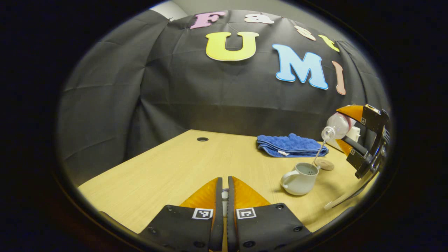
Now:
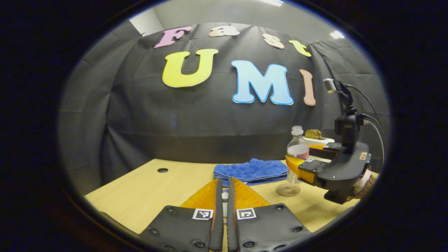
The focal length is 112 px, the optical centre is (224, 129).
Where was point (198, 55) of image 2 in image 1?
[240, 36]
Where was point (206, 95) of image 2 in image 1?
[250, 70]
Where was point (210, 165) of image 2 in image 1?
[250, 136]
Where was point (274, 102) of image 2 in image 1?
[312, 85]
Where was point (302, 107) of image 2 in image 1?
[335, 94]
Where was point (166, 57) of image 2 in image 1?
[207, 36]
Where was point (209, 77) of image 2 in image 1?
[253, 55]
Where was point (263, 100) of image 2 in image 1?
[303, 81]
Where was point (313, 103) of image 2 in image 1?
[344, 92]
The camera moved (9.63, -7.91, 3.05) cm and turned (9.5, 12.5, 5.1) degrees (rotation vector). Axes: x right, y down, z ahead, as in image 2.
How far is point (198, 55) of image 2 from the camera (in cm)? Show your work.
Match in image 1: (240, 36)
Lens distortion: too large to triangulate
Depth by eye ~ 56.8 cm
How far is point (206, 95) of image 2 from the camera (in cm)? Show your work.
Match in image 1: (250, 70)
Lens distortion: too large to triangulate
Depth by eye ~ 58.1 cm
